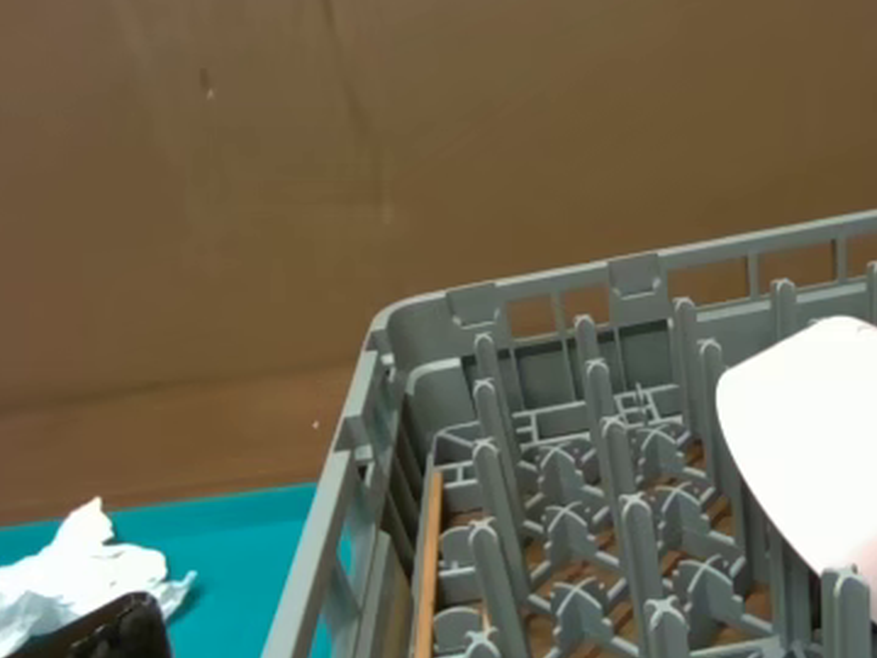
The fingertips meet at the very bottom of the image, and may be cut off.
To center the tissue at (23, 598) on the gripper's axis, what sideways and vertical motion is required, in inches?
10.0 inches left, 7.7 inches down
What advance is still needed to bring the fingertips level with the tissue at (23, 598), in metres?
0.221 metres
